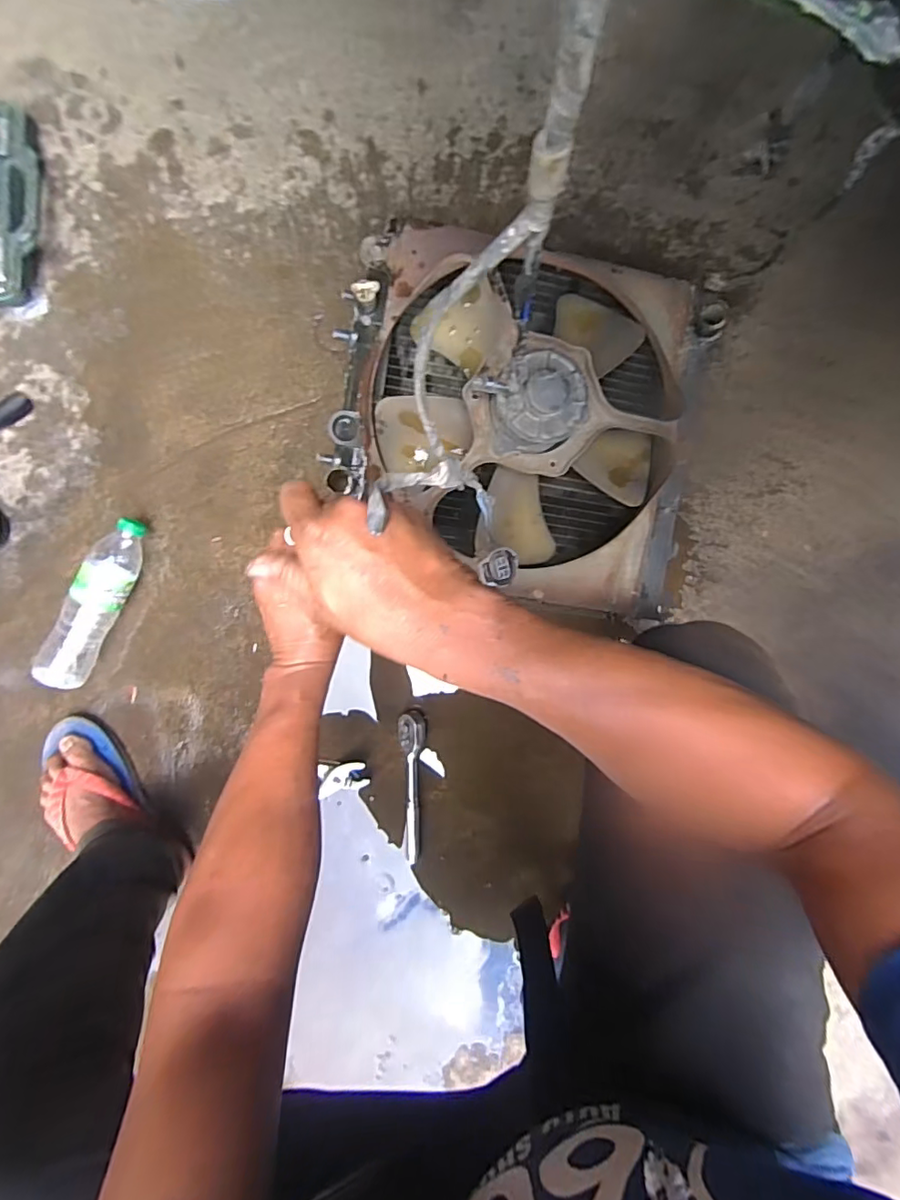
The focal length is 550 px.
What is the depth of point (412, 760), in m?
0.681
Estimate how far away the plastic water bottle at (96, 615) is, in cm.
68.6
